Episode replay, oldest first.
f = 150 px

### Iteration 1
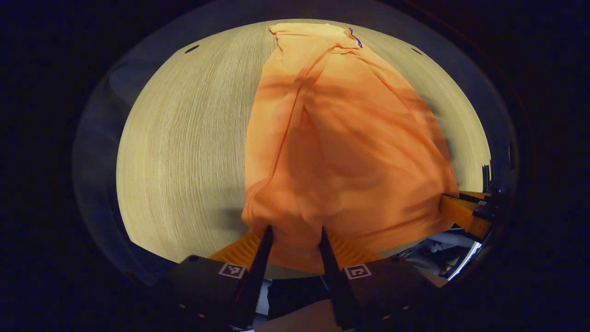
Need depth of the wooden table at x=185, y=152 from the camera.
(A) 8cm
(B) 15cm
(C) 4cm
B
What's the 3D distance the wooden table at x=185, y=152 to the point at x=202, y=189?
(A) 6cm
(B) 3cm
A
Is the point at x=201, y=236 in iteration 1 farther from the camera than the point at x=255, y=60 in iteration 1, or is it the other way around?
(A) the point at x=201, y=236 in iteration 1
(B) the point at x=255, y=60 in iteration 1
B
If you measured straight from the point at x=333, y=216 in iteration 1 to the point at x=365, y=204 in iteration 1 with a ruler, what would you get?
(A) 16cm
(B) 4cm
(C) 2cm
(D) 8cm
B

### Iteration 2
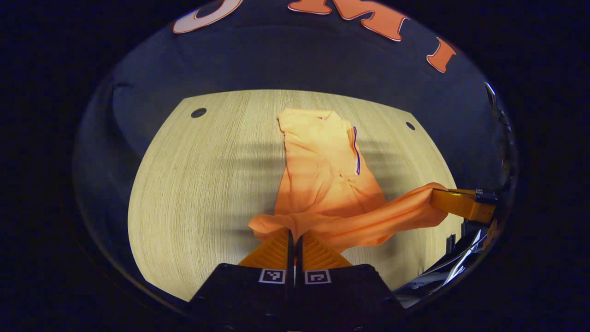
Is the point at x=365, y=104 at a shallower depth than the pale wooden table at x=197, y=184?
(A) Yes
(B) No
B
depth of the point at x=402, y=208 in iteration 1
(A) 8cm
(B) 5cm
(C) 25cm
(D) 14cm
D
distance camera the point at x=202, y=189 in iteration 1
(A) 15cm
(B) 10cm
A
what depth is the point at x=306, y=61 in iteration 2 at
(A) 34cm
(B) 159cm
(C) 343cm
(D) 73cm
A
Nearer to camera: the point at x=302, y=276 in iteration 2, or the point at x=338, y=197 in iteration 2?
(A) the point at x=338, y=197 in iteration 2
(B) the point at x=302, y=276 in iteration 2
B
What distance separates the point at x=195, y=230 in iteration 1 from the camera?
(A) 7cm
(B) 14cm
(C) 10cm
B
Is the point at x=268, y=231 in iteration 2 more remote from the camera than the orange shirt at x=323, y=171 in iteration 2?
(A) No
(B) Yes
A
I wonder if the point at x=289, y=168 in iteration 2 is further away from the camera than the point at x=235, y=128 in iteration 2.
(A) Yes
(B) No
B
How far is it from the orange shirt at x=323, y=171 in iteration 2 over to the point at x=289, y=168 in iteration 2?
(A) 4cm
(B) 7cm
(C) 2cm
B
